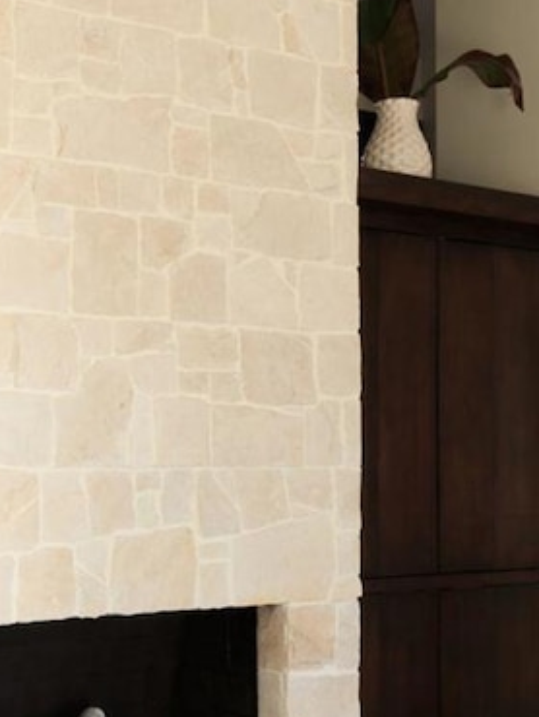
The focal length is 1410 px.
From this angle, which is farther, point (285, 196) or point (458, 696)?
point (458, 696)

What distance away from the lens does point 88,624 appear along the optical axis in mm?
4051

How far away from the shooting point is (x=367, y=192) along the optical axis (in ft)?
15.1

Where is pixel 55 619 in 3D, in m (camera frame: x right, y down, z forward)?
(-0.55, 0.67, 3.58)

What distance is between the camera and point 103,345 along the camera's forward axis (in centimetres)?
372

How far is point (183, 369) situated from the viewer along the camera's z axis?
152 inches

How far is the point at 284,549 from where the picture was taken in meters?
4.04

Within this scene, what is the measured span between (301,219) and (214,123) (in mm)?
390

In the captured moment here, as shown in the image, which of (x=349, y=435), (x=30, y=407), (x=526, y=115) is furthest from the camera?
(x=526, y=115)

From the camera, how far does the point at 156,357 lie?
150 inches

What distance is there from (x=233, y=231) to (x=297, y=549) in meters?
0.93

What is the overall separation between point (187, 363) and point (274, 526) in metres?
0.55

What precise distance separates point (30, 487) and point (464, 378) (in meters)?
1.99

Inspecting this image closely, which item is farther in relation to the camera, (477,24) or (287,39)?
(477,24)

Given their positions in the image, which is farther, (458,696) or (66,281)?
(458,696)

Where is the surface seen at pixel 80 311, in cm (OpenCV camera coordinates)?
(-49, -12, 368)

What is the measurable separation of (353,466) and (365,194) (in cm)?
92

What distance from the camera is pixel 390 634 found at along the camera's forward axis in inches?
186

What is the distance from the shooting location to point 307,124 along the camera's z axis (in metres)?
4.19

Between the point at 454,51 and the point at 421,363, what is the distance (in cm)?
156

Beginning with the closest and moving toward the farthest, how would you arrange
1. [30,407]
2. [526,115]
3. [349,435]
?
[30,407]
[349,435]
[526,115]

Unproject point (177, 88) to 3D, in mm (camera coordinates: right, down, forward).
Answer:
(-250, -725, 3911)

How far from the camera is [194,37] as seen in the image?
3.96 metres
